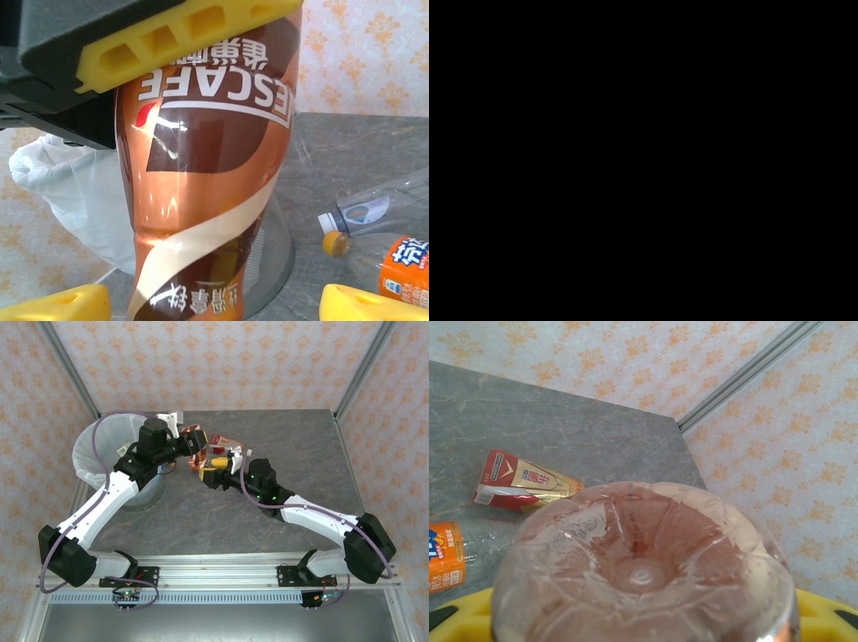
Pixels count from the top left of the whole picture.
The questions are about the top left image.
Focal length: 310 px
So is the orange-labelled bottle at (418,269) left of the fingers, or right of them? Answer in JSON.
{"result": "right"}
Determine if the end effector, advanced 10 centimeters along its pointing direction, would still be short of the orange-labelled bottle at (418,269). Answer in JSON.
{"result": true}
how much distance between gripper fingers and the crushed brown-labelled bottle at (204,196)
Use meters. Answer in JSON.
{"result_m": 0.040}
